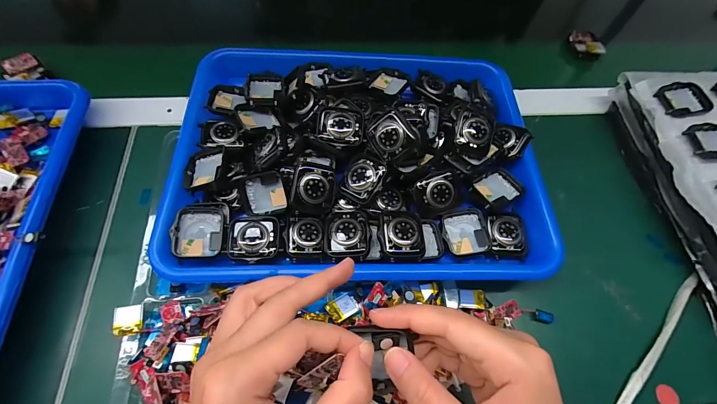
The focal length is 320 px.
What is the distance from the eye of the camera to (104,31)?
1194 mm

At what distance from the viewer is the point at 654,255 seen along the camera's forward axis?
12.31 inches

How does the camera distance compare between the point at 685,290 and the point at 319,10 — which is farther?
the point at 319,10

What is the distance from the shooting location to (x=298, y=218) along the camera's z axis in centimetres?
27.2

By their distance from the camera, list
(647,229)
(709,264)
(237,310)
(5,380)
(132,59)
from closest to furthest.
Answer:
(237,310) < (5,380) < (709,264) < (647,229) < (132,59)

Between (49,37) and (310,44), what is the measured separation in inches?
34.09

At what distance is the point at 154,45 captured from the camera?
4.421ft

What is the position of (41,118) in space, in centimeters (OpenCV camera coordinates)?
(-31.8, -8.3, 32.5)

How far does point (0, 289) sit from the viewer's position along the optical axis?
233 millimetres

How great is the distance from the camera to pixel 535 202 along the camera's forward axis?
0.939ft

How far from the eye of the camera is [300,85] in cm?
30.2

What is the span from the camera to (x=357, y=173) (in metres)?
0.27

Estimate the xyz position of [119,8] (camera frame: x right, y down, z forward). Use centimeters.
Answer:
(-89.6, -72.5, 121.5)

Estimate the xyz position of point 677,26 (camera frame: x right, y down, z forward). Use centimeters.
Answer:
(71.4, -39.2, 72.4)

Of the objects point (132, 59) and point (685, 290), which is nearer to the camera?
point (685, 290)

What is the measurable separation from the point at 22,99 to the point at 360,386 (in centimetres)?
43.8

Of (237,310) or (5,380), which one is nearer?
(237,310)

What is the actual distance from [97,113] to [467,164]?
387 millimetres

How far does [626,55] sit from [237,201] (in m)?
0.96

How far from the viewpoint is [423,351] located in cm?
19.8

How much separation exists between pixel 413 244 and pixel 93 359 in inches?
10.72

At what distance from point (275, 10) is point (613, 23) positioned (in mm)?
936

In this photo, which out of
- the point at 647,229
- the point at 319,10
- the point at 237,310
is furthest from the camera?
the point at 319,10
